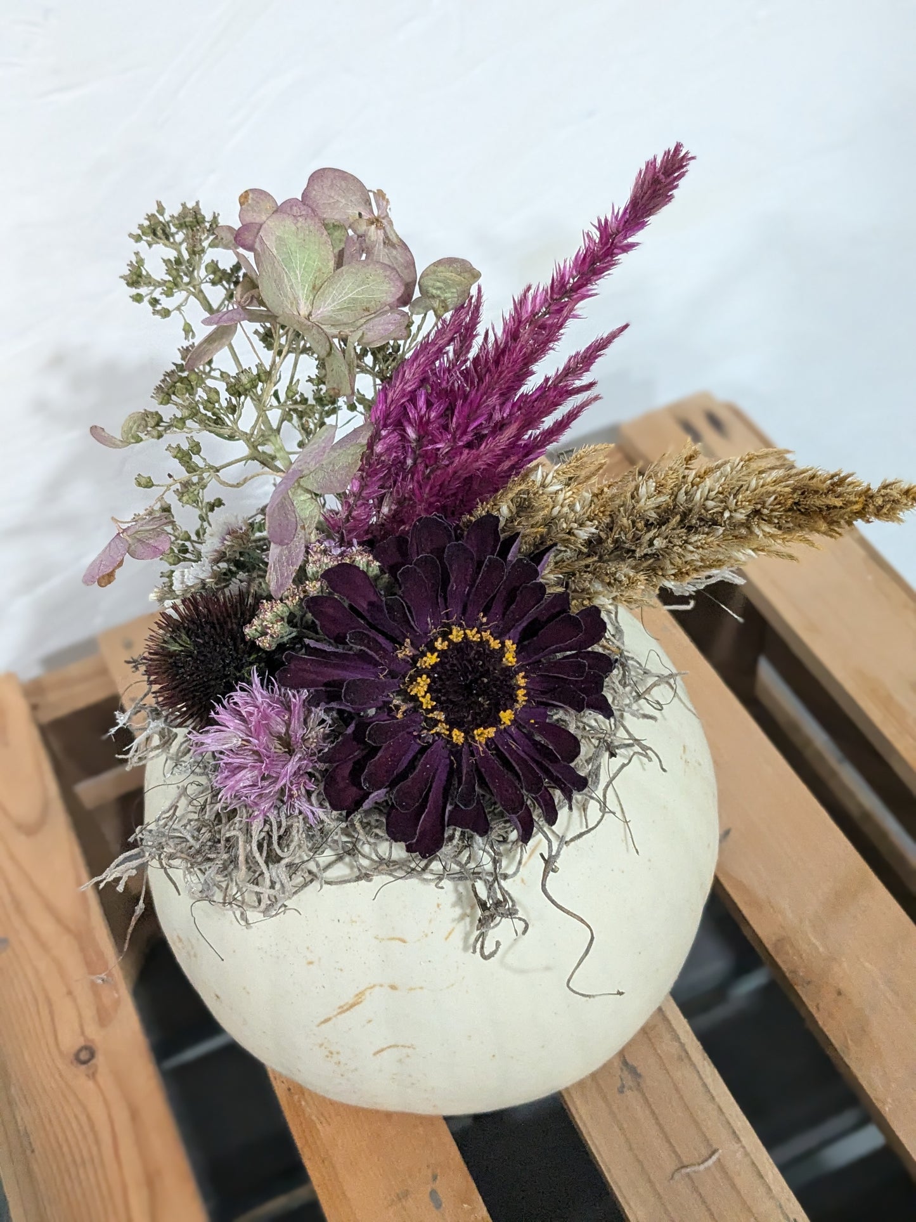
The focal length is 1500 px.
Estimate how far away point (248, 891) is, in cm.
39.4
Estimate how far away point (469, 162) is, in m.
0.54
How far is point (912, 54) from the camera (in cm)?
59.2
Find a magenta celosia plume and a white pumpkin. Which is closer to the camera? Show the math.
Magenta celosia plume: pixel (490, 390), depth ≈ 36.0 cm
White pumpkin: pixel (425, 979), depth ≈ 39.9 cm
Comparison: 36.0 < 39.9
Closer: magenta celosia plume
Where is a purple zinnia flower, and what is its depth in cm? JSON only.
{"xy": [452, 683], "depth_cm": 36.5}
